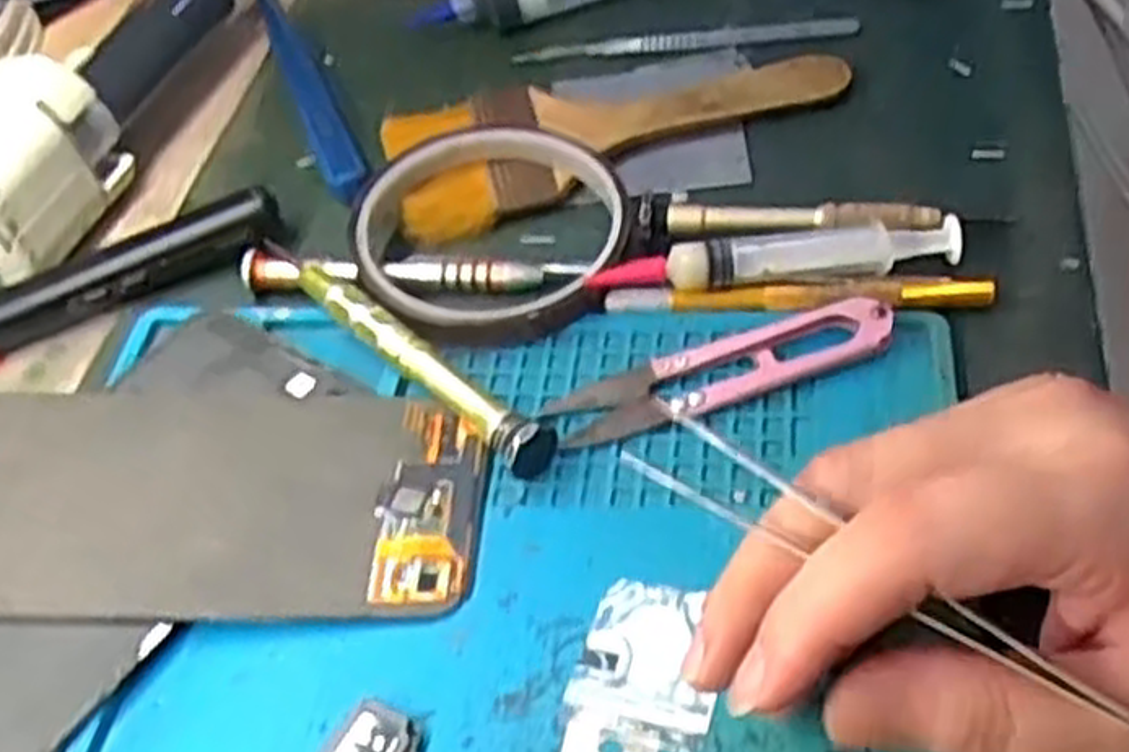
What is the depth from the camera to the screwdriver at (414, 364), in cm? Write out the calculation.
Edge pixels: (279, 247), (542, 474)
Actual size across the view ~ 10.1 cm
Size in pixels = sqrt((542 - 279)**2 + (474 - 247)**2) = 347 px
Focal length ~ 1170 px
Distance = focal length * actual size / size in pixels = 1170 * 10.1 / 347 = 34.1 cm
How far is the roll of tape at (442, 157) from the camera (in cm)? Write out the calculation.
Edge pixels: (350, 225), (634, 225)
Actual size across the view ~ 8.9 cm
Size in pixels = 634 - 350 = 284 px
Distance = focal length * actual size / size in pixels = 1170 * 8.9 / 284 = 36.7 cm
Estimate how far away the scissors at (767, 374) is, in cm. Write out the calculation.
Edge pixels: (545, 417), (890, 310)
Actual size across the view ~ 10.2 cm
Size in pixels = sqrt((890 - 545)**2 + (417 - 310)**2) = 361 px
Distance = focal length * actual size / size in pixels = 1170 * 10.2 / 361 = 33.1 cm
